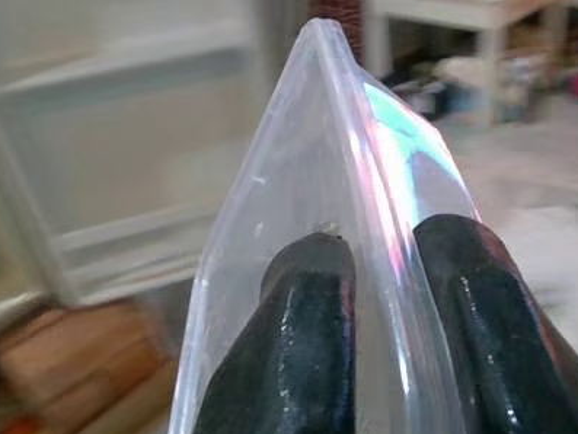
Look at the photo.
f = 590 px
I'd like the distance from the camera to the point at x=96, y=56. A rough figure will do.
=> Maybe 81cm.
Give the depth of the point at x=137, y=292 relative to the camera. A rough figure will do.
=> It's roughly 93cm from the lens.
distance from camera to the point at x=465, y=226? A rough figure will do.
=> Its depth is about 8cm.
What depth would a depth sensor at the camera report for the point at x=153, y=140? A rough figure will do.
=> Close to 88cm.
I need to know which is nearer the camera, the point at x=290, y=322 or the point at x=105, y=274.
=> Closer: the point at x=290, y=322
How far is the point at x=140, y=255 from me, looking through this camera? A rough figure will do.
=> Roughly 92cm.
